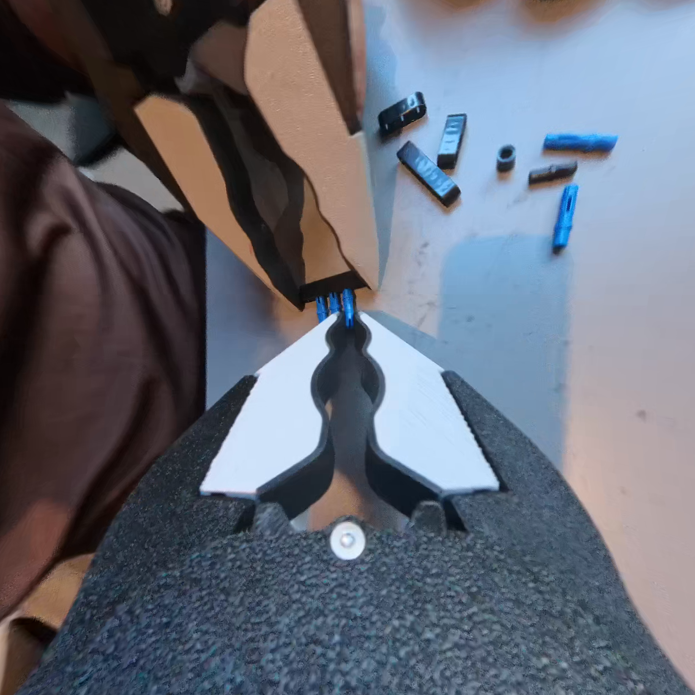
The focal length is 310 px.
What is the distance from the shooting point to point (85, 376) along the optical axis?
0.702 feet

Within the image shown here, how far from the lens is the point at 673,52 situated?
0.11 m

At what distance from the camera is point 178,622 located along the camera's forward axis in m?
0.04

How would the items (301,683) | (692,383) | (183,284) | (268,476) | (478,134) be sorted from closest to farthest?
1. (301,683)
2. (268,476)
3. (692,383)
4. (478,134)
5. (183,284)

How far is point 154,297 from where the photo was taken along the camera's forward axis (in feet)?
0.79

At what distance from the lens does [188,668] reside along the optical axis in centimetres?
3.9

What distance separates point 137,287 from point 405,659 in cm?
27.0

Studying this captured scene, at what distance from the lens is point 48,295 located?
208 millimetres

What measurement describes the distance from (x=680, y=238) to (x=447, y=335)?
0.08 m

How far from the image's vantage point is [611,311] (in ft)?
0.36

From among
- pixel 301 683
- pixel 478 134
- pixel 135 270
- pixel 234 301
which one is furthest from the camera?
pixel 135 270

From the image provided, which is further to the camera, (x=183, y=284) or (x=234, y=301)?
(x=183, y=284)

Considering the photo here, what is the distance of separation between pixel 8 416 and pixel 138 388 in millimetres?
68

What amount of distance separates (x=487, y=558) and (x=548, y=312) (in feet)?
0.33

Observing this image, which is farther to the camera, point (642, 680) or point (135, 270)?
point (135, 270)

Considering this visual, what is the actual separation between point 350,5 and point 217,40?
49 mm

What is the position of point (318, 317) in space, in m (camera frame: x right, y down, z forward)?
(-0.015, -0.016, 0.161)

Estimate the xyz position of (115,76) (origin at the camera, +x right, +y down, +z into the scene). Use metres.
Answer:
(-0.083, -0.098, 0.110)

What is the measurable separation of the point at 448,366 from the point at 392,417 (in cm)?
6.3

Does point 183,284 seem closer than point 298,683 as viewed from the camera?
No

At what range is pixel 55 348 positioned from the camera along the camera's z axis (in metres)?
0.21

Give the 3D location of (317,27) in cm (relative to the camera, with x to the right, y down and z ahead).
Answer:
(-0.9, -9.4, 8.9)

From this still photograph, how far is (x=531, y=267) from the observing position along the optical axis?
12.4 centimetres
